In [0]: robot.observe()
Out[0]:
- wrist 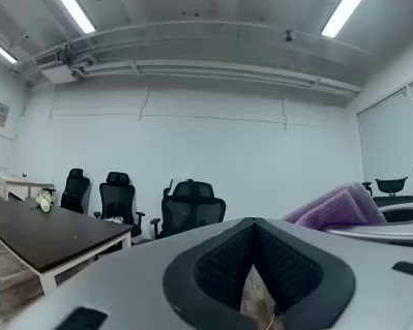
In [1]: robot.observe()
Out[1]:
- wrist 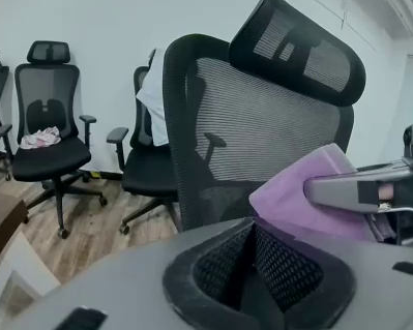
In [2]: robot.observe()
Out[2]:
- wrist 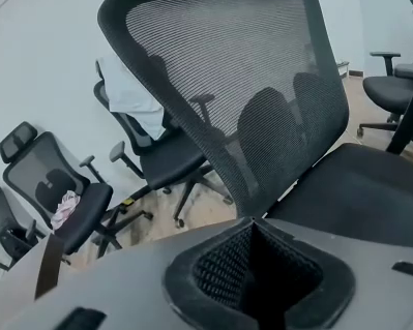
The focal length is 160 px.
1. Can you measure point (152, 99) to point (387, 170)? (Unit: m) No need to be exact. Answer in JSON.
{"value_m": 1.2}
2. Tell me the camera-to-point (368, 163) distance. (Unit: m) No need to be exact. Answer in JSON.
{"value_m": 0.3}
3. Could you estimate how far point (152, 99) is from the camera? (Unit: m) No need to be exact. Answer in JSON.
{"value_m": 1.0}
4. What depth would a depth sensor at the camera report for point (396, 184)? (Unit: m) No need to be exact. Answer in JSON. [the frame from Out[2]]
{"value_m": 0.2}
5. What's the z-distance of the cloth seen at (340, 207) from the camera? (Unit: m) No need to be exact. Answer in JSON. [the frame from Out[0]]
{"value_m": 0.1}
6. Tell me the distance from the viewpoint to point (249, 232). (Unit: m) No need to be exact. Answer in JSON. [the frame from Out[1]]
{"value_m": 0.1}
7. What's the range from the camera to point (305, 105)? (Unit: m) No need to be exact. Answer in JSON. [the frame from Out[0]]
{"value_m": 2.3}
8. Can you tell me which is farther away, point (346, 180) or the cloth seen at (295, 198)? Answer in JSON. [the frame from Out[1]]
{"value": "cloth seen at (295, 198)"}
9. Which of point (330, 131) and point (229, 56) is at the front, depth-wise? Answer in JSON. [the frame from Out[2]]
{"value": "point (229, 56)"}
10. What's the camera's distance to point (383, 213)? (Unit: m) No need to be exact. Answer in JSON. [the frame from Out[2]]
{"value_m": 0.2}
